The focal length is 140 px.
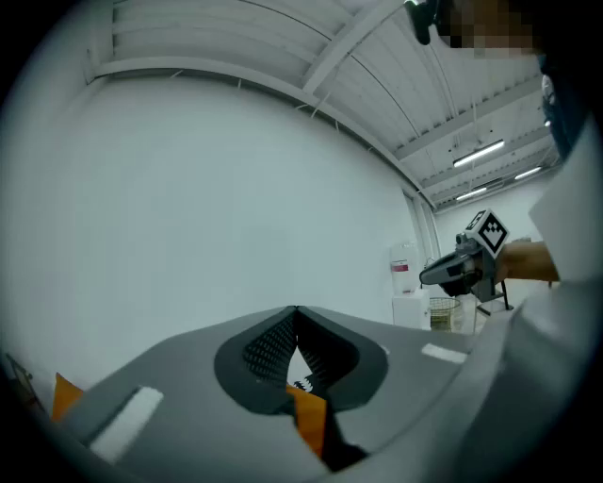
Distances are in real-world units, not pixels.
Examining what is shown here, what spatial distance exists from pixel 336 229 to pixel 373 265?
495 millimetres

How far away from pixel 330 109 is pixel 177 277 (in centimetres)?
194.4

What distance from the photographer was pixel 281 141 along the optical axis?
90.5cm

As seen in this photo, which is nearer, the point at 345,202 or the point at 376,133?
the point at 345,202

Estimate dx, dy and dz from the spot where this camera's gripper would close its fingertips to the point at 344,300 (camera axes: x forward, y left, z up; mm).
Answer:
(746, -279, -329)

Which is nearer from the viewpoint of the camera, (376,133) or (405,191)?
(376,133)

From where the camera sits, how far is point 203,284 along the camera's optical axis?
491mm

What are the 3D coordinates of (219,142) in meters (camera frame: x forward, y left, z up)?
(0.650, 0.457, 0.557)

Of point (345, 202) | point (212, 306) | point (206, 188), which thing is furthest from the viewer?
point (345, 202)

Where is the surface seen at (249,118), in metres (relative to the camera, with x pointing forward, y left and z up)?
(0.802, 0.361, 0.879)

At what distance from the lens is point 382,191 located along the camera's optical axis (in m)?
1.661

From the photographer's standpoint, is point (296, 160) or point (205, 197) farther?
point (296, 160)

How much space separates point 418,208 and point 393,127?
113.08 inches

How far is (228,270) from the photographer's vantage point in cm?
55.8

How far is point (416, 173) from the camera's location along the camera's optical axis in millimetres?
2809

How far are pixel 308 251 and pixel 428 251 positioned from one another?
4.327m

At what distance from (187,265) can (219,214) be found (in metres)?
0.256

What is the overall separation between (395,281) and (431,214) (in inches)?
205.88

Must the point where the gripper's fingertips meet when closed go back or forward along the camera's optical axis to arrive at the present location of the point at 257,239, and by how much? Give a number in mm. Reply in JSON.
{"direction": "forward", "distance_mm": 549}

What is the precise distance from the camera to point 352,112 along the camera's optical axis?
1.425 meters

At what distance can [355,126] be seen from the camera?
1467mm

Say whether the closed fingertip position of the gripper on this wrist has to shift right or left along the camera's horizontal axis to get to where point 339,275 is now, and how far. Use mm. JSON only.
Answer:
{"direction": "right", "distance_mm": 248}

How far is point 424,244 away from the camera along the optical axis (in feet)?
10.893

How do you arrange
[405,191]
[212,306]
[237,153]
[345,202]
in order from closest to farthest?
[212,306]
[237,153]
[345,202]
[405,191]

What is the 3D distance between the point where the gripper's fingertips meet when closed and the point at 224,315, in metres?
0.562

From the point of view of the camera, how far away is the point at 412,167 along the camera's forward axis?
2.589 m

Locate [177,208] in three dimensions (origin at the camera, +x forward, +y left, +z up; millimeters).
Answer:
(492, 522, 142)
